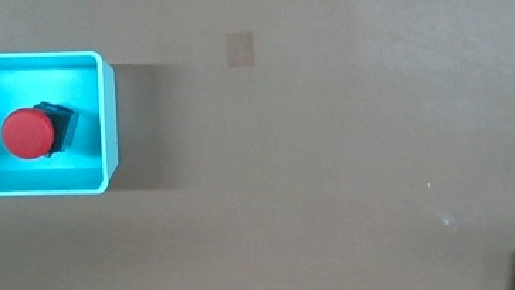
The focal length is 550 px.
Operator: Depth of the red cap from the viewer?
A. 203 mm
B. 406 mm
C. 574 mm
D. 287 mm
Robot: B
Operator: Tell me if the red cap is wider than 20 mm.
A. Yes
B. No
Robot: A
